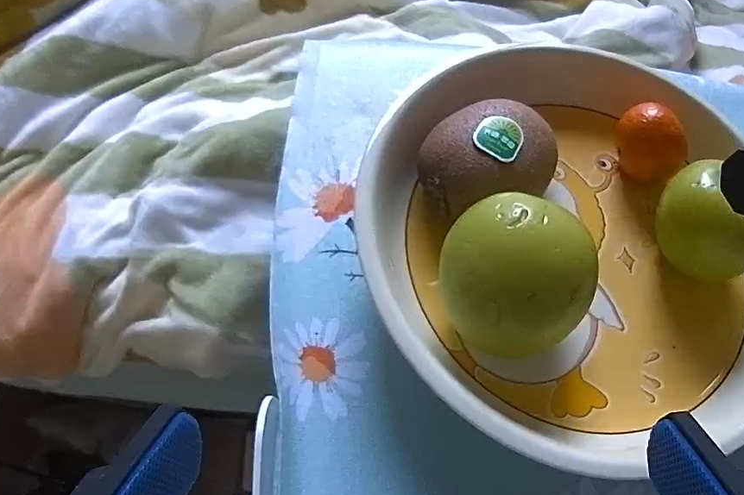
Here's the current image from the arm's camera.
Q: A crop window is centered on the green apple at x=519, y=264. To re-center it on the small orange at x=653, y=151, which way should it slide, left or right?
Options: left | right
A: right
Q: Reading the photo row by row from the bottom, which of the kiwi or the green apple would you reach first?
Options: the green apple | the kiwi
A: the green apple
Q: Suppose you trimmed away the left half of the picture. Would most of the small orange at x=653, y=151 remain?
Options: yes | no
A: yes
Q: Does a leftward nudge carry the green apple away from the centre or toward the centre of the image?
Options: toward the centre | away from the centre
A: toward the centre
